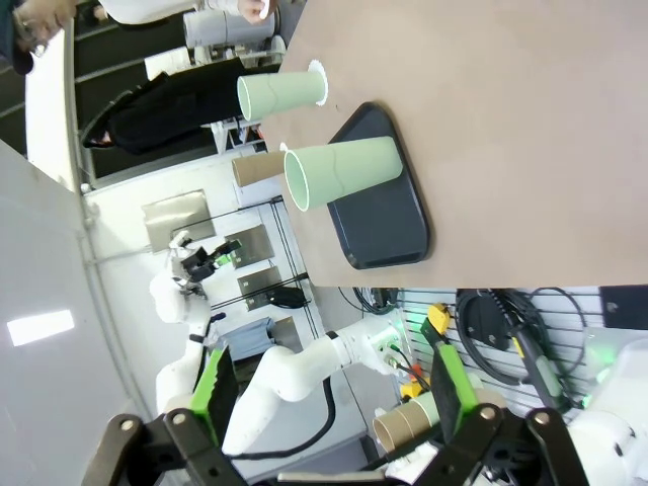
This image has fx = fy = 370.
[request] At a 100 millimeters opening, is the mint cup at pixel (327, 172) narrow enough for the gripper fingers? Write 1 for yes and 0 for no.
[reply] 1
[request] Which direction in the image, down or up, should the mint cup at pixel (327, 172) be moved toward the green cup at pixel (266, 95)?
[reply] up
